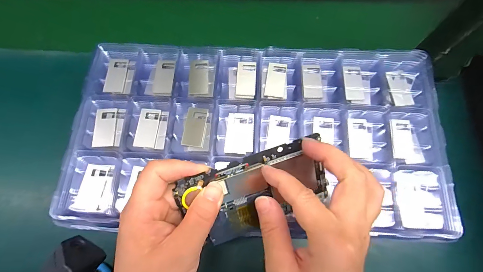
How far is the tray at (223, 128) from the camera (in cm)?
28.1
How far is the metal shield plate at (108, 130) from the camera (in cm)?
28.6
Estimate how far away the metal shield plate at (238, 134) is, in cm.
28.3
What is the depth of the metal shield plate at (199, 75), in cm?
30.6
